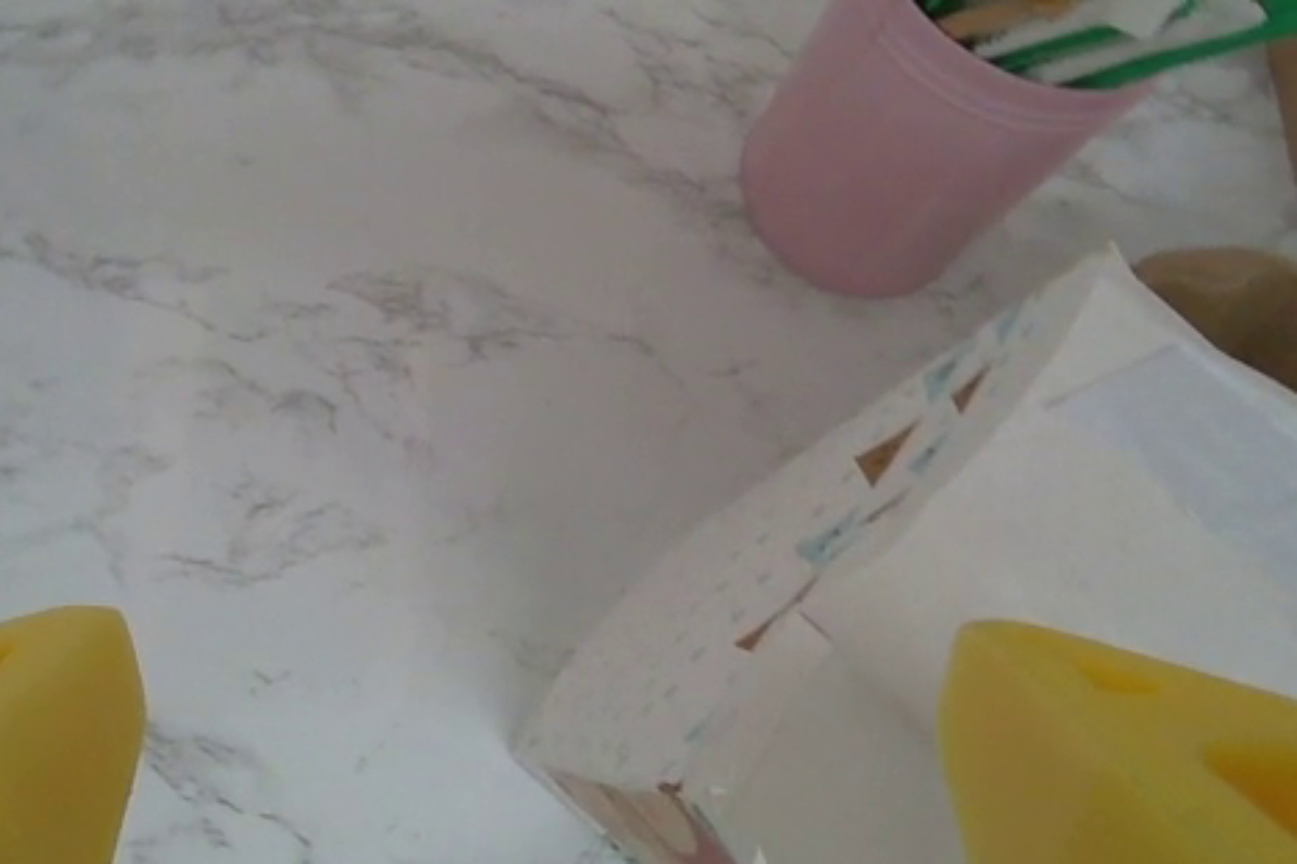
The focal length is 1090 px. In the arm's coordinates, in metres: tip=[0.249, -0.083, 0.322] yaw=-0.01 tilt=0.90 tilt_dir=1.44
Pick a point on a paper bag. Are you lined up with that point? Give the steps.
Paper bag: pixel (1081, 476)
Going straight down, the gripper lands at: (410, 747)
Offset right in the image ≈ 0.090 m
Offset up in the image ≈ 0.035 m
Image right, in the arm's axes = (cos(yaw), sin(yaw)) = (cos(-0.01), sin(-0.01)) = (1.000, -0.010)
Image up, in the arm's axes = (-sin(yaw), cos(yaw)) = (0.010, 1.000)
Move = offset right * image right + offset up * image up = 0.090 * (1.000, -0.010) + 0.035 * (0.010, 1.000) = (0.090, 0.034) m
Goal = tip + move = (0.249, -0.083) + (0.090, 0.034) = (0.339, -0.049) m
Length of the move = sqrt(0.090^2 + 0.034^2) = 0.096 m
Lined up (within 0.02 m)? 0.096 >= 0.02, so no
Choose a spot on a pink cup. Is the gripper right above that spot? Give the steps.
Pink cup: pixel (898, 143)
Going straight down, the gripper lands at: (410, 747)
Offset right in the image ≈ 0.152 m
Offset up in the image ≈ 0.196 m
Image right, in the arm's axes = (cos(yaw), sin(yaw)) = (cos(-0.01), sin(-0.01)) = (1.000, -0.010)
Image up, in the arm's axes = (-sin(yaw), cos(yaw)) = (0.010, 1.000)
Move = offset right * image right + offset up * image up = 0.152 * (1.000, -0.010) + 0.196 * (0.010, 1.000) = (0.154, 0.194) m
Goal = tip + move = (0.249, -0.083) + (0.154, 0.194) = (0.403, 0.111) m
Length of the move = sqrt(0.154^2 + 0.194^2) = 0.248 m
Lined up (within 0.02 m)? 0.248 >= 0.02, so no
